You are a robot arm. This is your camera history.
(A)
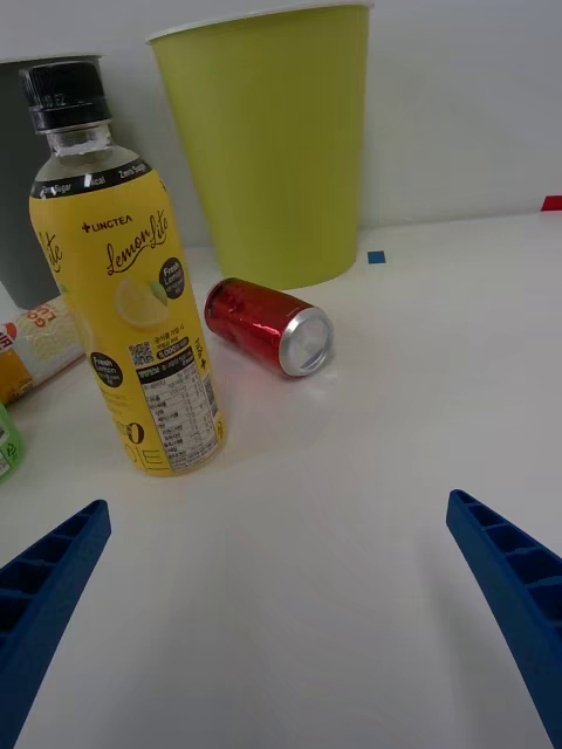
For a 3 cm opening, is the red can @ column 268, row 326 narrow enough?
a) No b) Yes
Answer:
a
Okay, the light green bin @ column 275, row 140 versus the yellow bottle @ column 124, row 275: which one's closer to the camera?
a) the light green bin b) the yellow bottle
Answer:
b
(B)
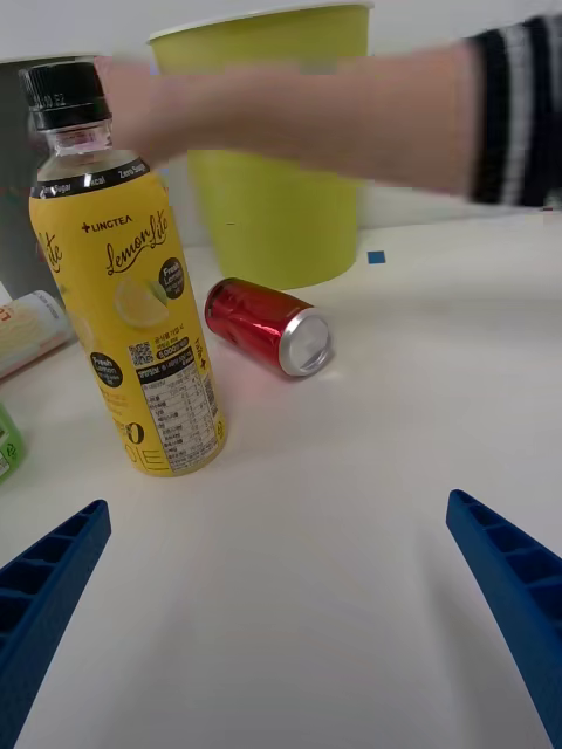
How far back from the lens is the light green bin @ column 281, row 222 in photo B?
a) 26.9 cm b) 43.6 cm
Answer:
b
